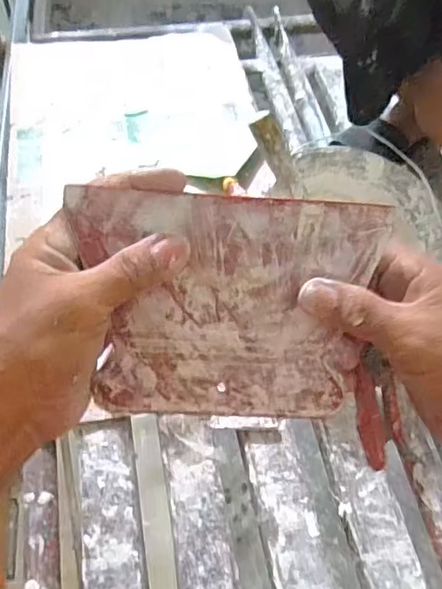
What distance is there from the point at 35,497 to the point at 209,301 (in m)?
0.484

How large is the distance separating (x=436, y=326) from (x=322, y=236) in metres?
0.074

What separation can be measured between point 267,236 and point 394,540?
503mm

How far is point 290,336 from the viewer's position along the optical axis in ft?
0.951

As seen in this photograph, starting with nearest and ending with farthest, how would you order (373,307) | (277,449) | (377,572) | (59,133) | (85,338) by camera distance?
(85,338)
(373,307)
(377,572)
(277,449)
(59,133)

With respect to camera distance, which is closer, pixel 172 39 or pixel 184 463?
pixel 184 463

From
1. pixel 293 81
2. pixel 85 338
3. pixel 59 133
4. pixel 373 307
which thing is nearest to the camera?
pixel 85 338

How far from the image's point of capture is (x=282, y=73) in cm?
108.6

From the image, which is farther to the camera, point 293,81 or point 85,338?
point 293,81

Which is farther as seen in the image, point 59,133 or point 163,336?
point 59,133

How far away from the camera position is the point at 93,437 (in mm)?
676

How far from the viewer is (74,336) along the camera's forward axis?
237 millimetres

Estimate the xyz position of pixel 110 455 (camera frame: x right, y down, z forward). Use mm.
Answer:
(-139, 203, 666)

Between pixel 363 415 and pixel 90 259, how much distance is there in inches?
7.68

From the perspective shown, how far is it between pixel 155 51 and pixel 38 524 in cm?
90.0

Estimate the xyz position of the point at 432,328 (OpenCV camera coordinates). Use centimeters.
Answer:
(10.5, 1.7, 26.0)

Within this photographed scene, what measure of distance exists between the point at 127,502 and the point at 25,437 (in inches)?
17.27

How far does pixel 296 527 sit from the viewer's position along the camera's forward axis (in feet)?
2.067

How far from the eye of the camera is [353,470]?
0.666 metres

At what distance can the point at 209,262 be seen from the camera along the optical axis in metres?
0.282

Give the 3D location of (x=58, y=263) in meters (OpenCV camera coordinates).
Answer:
(-0.083, -0.016, 0.267)

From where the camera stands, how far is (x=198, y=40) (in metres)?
1.090

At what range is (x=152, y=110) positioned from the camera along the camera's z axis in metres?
0.987
